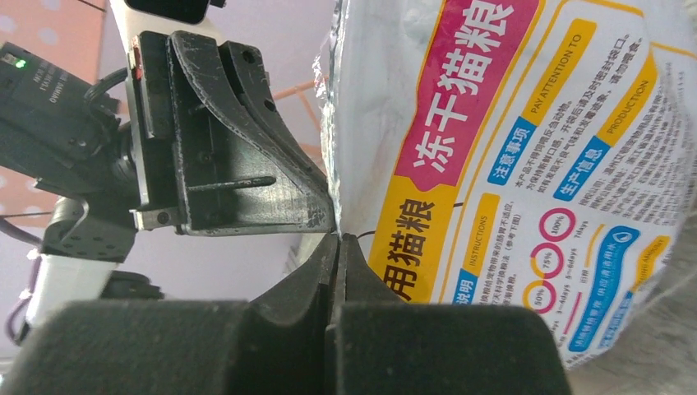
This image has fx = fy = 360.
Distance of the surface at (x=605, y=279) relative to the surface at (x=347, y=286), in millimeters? 153 millimeters
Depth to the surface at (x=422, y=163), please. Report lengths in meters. 0.153 meters
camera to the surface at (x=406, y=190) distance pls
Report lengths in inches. 6.2 inches
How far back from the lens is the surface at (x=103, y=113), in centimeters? 21.9 centimeters
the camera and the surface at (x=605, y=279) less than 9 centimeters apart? no
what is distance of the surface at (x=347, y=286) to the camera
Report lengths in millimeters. 88 millimeters
